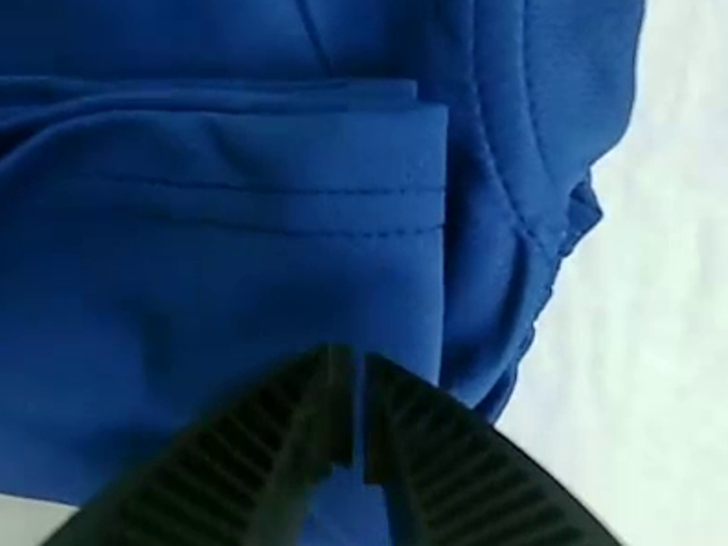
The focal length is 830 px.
1. From where this photo was taken, how far away is the shirt at (118, 217)?
~5.2 in.
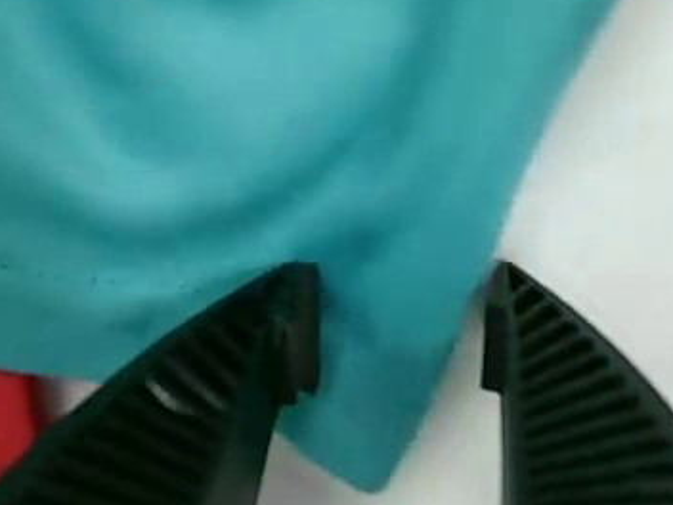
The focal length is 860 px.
2. From where this photo was taken, how far away is the spot at pixel (245, 408)?
~4.2 in.
